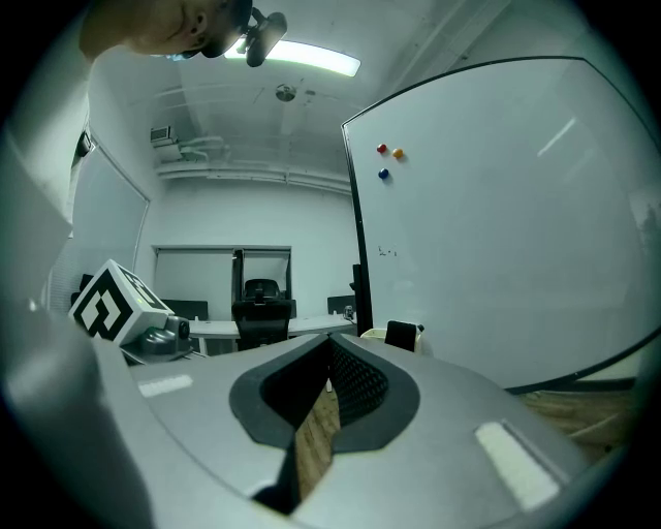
Between the surface at (250, 153) and the surface at (397, 315), the distance is 2996 millimetres.
From the surface at (473, 289) to the surface at (464, 349) it is 121 millimetres.
The surface at (215, 266) sits 1963 millimetres from the camera.
